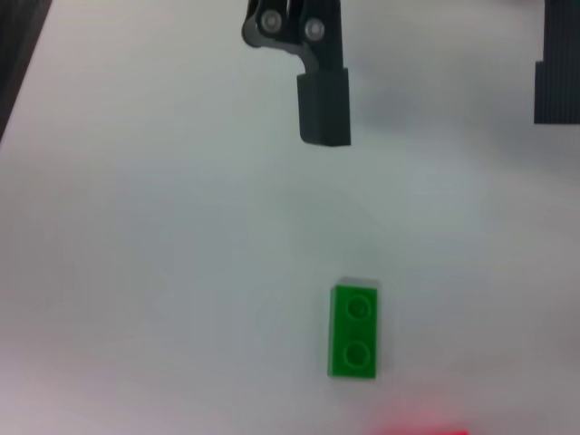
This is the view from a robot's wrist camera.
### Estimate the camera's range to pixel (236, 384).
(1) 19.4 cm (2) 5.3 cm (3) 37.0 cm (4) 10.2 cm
(1) 19.4 cm

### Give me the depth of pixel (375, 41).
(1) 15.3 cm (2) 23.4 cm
(2) 23.4 cm

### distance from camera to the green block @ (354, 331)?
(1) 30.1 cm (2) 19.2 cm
(2) 19.2 cm

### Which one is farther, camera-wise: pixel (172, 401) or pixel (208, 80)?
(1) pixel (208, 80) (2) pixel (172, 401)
(1) pixel (208, 80)

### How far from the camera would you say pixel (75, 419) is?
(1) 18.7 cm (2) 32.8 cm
(1) 18.7 cm

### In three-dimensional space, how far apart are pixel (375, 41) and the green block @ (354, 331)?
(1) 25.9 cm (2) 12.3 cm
(2) 12.3 cm

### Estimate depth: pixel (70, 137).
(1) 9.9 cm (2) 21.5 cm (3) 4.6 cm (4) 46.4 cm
(2) 21.5 cm

